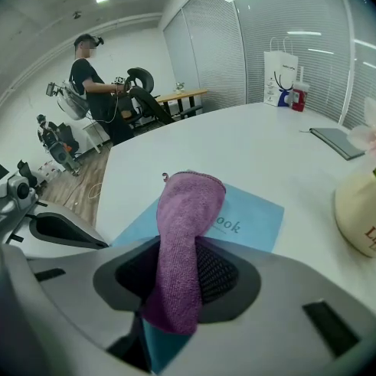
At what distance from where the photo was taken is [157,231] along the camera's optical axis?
130 mm

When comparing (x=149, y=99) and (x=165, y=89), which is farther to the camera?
(x=165, y=89)

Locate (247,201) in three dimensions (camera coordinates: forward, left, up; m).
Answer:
(0.136, -0.074, -0.017)

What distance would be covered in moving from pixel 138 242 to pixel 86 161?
3.651 metres

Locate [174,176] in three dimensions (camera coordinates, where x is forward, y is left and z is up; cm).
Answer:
(13.1, 1.6, 1.3)

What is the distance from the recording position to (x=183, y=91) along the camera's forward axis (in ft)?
4.738

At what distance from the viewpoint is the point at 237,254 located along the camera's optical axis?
2.63 inches

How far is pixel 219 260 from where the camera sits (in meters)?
0.066

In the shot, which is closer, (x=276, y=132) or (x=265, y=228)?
(x=265, y=228)

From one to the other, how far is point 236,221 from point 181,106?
2.446m

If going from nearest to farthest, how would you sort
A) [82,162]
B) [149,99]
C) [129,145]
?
[129,145]
[149,99]
[82,162]

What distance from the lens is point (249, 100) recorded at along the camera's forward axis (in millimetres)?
1201

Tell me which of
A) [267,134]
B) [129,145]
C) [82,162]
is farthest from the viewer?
[82,162]

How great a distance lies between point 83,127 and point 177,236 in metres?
3.996

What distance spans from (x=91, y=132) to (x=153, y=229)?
3.916m

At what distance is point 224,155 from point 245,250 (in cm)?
19.0

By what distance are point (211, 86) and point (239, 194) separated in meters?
2.354

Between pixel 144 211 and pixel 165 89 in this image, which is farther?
pixel 165 89

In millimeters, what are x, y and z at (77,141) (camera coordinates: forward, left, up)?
(2381, 3215, 1359)

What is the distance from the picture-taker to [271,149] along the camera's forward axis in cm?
21.8

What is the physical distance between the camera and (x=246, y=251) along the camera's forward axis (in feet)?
0.225

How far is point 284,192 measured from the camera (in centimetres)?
14.7

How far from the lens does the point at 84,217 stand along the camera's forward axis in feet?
3.909
